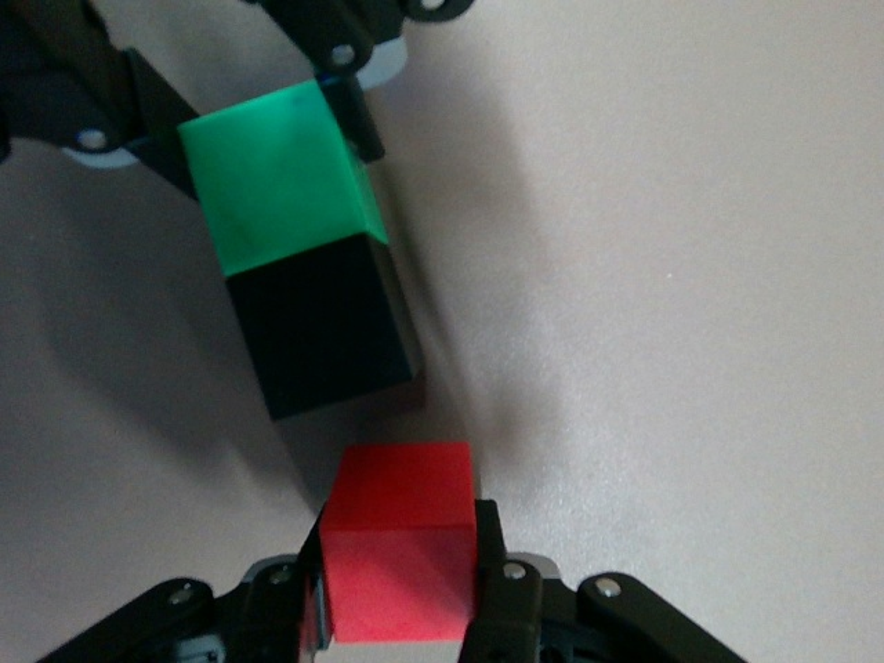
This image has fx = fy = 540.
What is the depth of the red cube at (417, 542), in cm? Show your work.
Real size ≈ 3.5 cm
Opposite edges: (318, 542), (477, 542)
Size in pixels = 477 − 318 = 159 px
Depth = focal length × real size / size in pixels = 540 × 3.5 / 159 = 11.9 cm
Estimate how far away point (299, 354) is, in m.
0.128
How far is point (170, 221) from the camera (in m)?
0.156
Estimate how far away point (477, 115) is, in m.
0.153
